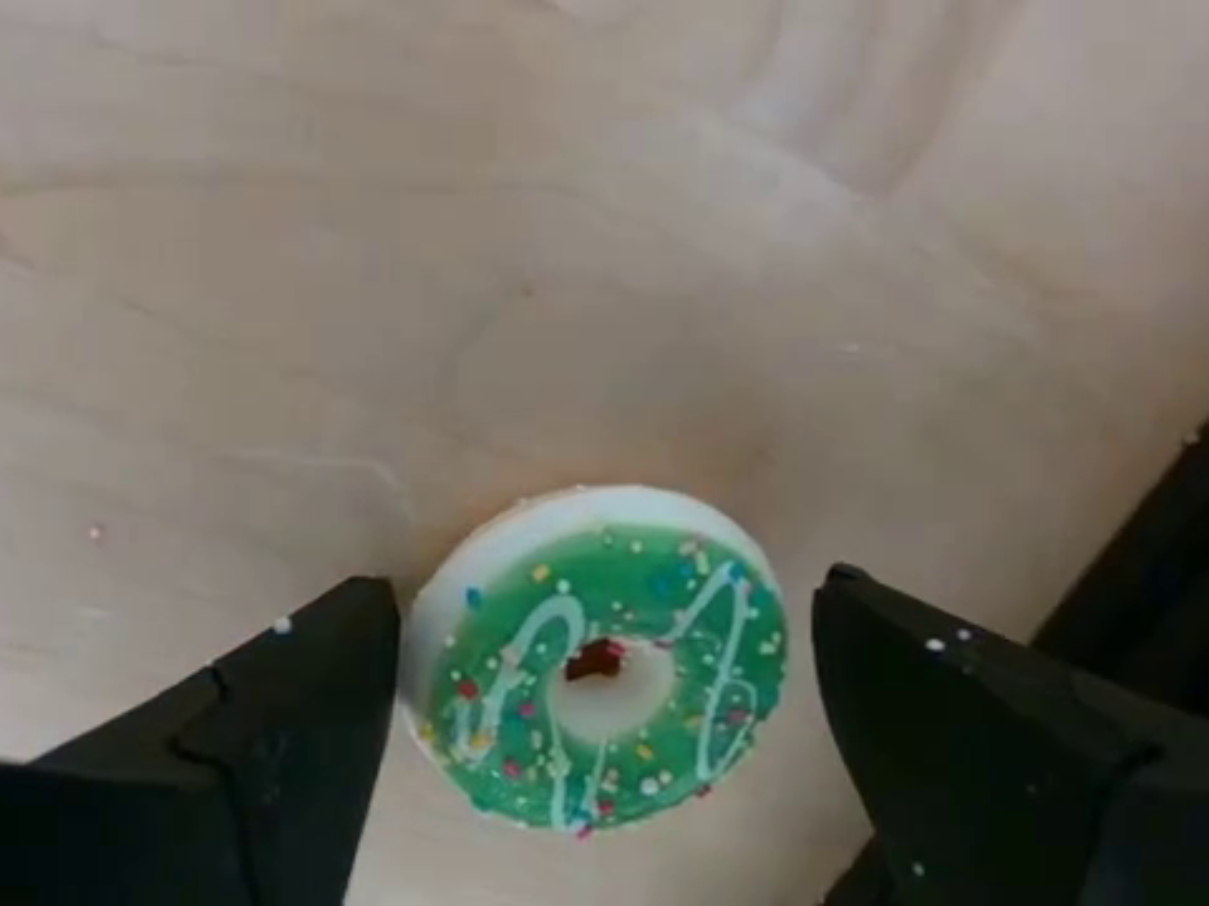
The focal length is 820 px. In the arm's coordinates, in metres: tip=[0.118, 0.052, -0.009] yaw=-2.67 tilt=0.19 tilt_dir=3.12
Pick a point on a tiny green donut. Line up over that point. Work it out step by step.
Tiny green donut: at (613, 570)
Spot straight below the gripper: (605, 597)
Offset right in the picture ≈ -0.003 m
Offset up in the picture ≈ 0.013 m
Picture right, in the arm's axes = (cos(yaw), sin(yaw)) = (cos(-2.67), sin(-2.67)) = (-0.891, -0.454)
Picture up, in the arm's axes = (-sin(yaw), cos(yaw)) = (0.454, -0.891)
Move = offset right × picture right + offset up × picture up = -0.003 × (-0.891, -0.454) + 0.013 × (0.454, -0.891) = (0.009, -0.010) m
New position = tip + move = (0.118, 0.052) + (0.009, -0.010) = (0.127, 0.042) m
Length of the move = √(0.009² + (-0.010)²) = 0.013 m
Lined up before moving (within 0.02 m)? 0.013 < 0.02, so yes
